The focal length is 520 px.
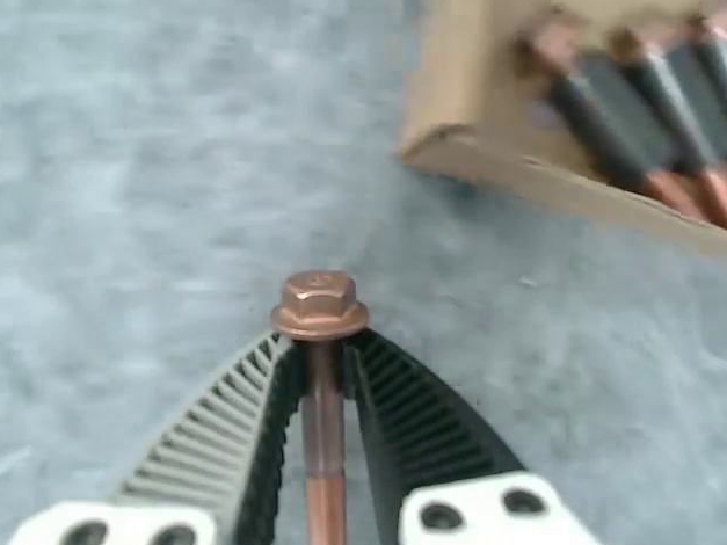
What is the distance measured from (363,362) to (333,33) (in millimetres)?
86

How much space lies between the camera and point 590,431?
148 millimetres

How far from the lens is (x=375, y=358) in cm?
11.0

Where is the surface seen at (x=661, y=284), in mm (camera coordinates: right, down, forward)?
(85, 3, 150)

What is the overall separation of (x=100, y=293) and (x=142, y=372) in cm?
2.2

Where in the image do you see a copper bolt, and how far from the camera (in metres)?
[320,307], 0.110 metres

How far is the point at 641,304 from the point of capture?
0.15 metres

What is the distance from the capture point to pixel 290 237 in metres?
0.14

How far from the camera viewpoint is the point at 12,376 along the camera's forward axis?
0.414ft

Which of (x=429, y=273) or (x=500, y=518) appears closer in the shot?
(x=500, y=518)

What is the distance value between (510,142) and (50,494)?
0.483 ft

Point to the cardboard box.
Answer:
(458, 107)

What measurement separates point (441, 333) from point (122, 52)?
0.353 ft

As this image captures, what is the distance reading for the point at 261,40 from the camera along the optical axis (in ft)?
0.44

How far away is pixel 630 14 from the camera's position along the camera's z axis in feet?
0.48

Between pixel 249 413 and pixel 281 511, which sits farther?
pixel 281 511

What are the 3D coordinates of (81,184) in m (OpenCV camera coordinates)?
(-0.069, -0.021, 0.129)

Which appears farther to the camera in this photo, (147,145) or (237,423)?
(147,145)

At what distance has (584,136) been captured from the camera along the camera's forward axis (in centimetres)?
14.1
